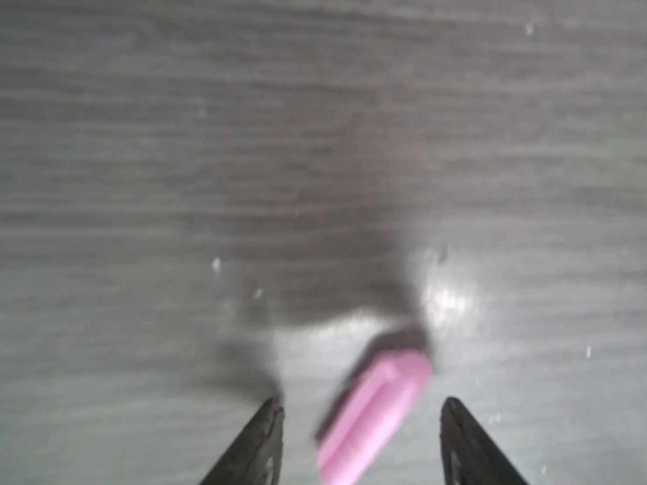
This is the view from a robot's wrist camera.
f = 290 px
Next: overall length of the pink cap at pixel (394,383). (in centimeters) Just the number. 5.7
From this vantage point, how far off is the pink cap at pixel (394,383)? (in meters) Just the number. 0.088
